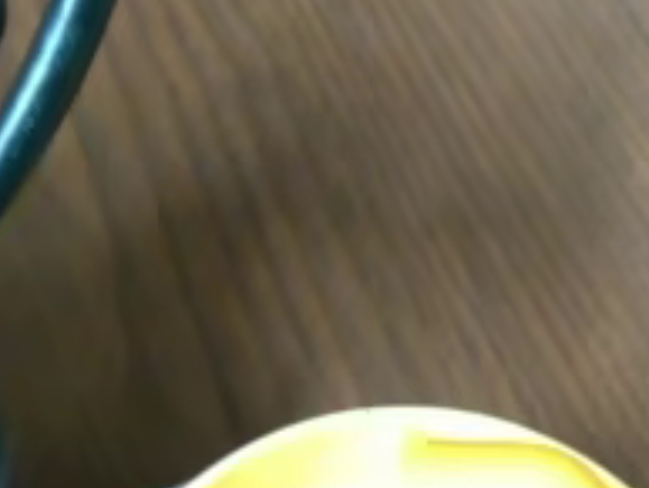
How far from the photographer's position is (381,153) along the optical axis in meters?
0.32

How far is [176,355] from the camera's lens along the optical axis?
0.951ft

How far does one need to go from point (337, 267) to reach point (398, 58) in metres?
0.07

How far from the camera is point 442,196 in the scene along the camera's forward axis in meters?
0.32

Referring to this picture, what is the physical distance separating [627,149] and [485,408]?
0.314ft

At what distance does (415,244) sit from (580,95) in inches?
2.94

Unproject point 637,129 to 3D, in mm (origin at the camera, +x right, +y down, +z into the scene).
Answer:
(95, -34, 332)

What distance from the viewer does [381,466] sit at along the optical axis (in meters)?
0.20

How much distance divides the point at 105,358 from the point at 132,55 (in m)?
0.10

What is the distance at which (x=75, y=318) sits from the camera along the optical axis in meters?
0.29

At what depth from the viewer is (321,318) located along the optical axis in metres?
0.30

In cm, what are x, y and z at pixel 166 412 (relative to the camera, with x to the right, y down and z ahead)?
(-4.1, 4.4, 28.3)

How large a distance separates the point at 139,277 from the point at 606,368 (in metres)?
0.13

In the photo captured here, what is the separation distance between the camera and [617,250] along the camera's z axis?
0.31 m

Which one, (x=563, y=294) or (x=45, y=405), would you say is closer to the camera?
(x=45, y=405)

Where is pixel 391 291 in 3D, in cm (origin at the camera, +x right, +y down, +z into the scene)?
(1.9, 1.3, 30.3)

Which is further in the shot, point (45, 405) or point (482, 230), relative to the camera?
point (482, 230)

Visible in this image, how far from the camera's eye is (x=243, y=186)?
314 millimetres

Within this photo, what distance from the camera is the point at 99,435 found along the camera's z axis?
279mm

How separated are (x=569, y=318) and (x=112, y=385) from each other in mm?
126
